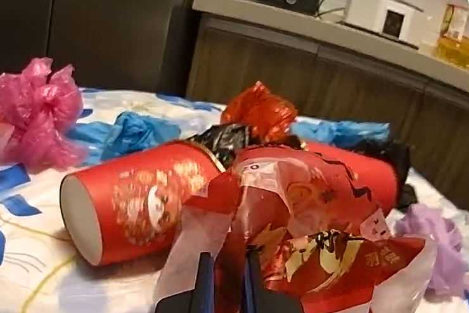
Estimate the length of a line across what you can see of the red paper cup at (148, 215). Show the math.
True span ≈ 5.6 cm
Opposite edges: (130, 155), (160, 250)
Span in pixels = √((160 - 130)² + (250 - 155)²) = 100 px
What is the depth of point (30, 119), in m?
0.263
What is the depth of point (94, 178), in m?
0.190
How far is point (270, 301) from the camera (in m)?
0.093
